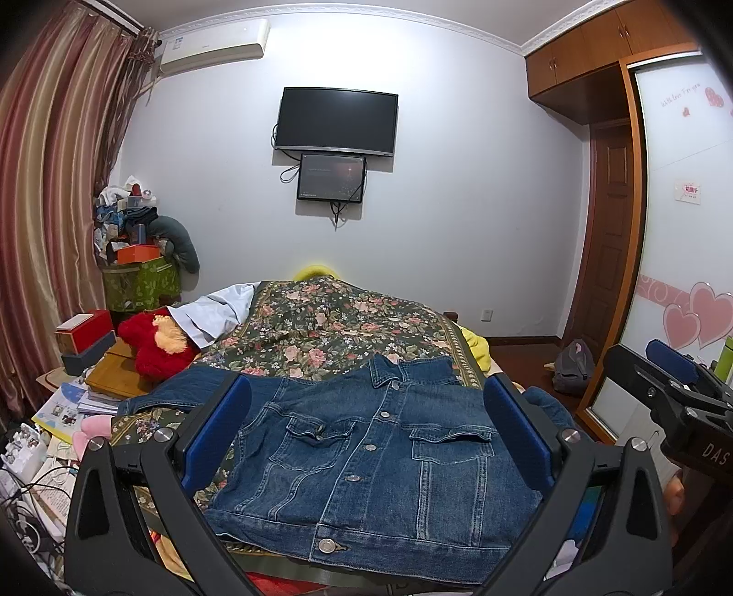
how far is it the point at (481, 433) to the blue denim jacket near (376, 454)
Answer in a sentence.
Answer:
The distance of the point at (481, 433) from the blue denim jacket near (376, 454) is about 7.2 inches.
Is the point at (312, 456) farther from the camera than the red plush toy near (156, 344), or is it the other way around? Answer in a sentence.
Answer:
Ranking the point at (312, 456) and the red plush toy near (156, 344) by depth, the farther comes out as the red plush toy near (156, 344).
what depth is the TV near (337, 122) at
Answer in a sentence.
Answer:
From the look of it, the TV near (337, 122) is 58.8 inches from the camera.
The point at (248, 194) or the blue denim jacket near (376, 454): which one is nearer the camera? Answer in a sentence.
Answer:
In this photo, of the point at (248, 194) and the blue denim jacket near (376, 454), the one closer to the camera is the blue denim jacket near (376, 454).
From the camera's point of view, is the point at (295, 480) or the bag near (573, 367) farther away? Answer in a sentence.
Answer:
As for the bag near (573, 367) and the point at (295, 480), the farther away is the bag near (573, 367).
